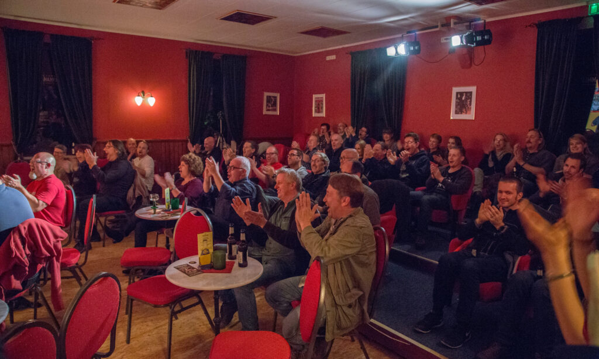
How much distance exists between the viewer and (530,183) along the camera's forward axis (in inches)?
207

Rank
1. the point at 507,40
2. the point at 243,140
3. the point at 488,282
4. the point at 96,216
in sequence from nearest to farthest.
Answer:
the point at 488,282
the point at 96,216
the point at 507,40
the point at 243,140

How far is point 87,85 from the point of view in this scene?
25.4 ft

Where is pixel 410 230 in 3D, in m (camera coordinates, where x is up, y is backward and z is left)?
(-0.72, -5.54, -1.58)

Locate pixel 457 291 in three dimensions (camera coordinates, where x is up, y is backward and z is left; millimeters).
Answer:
(-1133, -3961, -1595)

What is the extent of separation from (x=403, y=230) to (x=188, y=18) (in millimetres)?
5105

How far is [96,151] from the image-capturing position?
805 centimetres

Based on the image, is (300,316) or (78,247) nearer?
(300,316)

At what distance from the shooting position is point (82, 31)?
765cm

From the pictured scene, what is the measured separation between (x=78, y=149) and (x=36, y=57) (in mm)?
2801

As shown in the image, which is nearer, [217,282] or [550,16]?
[217,282]

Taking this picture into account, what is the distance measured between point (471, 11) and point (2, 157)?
27.8 feet

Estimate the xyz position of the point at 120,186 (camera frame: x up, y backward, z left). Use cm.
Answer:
(-9, -549, 251)

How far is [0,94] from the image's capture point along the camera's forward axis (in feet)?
23.1

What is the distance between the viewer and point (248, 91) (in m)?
10.0

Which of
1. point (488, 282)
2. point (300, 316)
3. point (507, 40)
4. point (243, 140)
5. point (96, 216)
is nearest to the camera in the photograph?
point (300, 316)

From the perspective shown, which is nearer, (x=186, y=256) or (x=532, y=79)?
(x=186, y=256)

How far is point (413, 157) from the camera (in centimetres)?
641

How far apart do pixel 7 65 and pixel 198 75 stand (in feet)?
11.6

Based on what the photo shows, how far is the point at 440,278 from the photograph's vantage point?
317cm

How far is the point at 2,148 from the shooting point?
7.12 m

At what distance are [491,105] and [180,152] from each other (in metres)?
6.56

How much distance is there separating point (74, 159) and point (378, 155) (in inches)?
226
